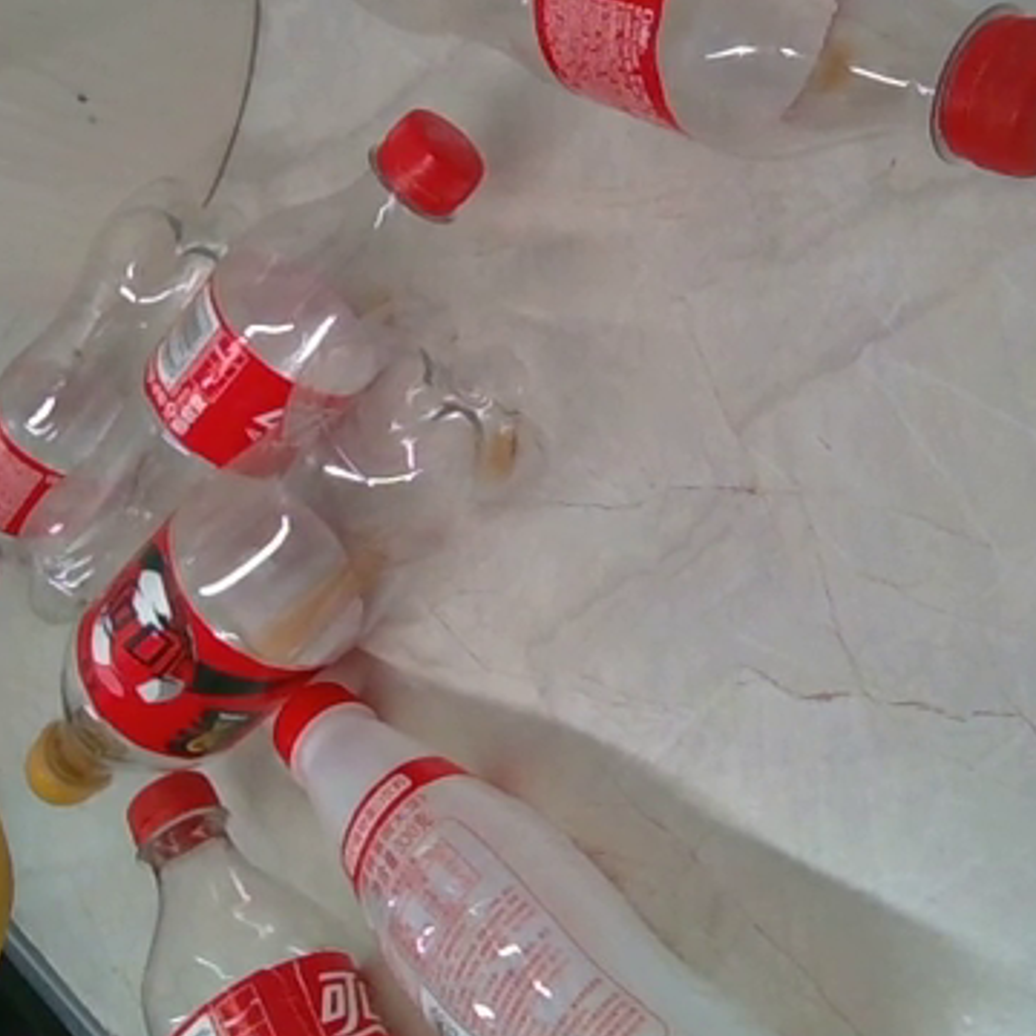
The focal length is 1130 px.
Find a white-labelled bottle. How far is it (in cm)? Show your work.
Location: (539, 974)
Endpoints: (438, 1028), (591, 864)
Size in the image = sqrt((591 - 438)^2 + (1028 - 864)^2) = 224 px
Actual size ≈ 5.1 cm
Distance = focal length * actual size / size in the image = 1130 * 5.1 / 224 = 25.7 cm
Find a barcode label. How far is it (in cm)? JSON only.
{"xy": [441, 1023], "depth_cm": 26.5}
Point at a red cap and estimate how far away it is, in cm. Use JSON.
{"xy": [1017, 90], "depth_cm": 21.3}
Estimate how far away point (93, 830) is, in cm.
47.6
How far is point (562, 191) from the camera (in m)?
0.35
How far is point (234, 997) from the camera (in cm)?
32.1
